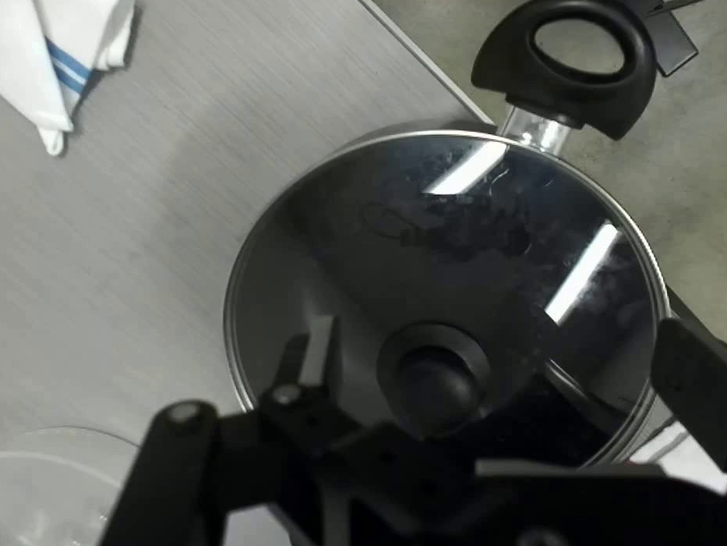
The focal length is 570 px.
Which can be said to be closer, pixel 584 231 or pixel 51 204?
pixel 584 231

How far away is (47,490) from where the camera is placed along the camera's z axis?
546 mm

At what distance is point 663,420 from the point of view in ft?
1.328

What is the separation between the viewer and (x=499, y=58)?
265mm

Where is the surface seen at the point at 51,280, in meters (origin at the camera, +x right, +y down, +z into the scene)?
(-0.248, 0.006, 0.469)

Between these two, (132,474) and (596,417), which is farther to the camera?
(596,417)

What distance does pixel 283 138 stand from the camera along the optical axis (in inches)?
15.76

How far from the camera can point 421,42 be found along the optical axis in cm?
123.1

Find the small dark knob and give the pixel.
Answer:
(437, 382)

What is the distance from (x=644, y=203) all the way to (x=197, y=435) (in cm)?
136.1

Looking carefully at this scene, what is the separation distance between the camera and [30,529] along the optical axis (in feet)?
1.858

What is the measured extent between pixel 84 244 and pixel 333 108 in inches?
8.82

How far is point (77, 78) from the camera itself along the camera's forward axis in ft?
1.289

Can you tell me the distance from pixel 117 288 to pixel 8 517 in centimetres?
28.2

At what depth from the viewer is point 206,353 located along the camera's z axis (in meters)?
0.470

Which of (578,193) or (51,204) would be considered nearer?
(578,193)

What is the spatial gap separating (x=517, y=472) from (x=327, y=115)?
1.079ft

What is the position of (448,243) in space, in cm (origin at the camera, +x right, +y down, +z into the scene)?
(4.6, -1.6, 30.7)
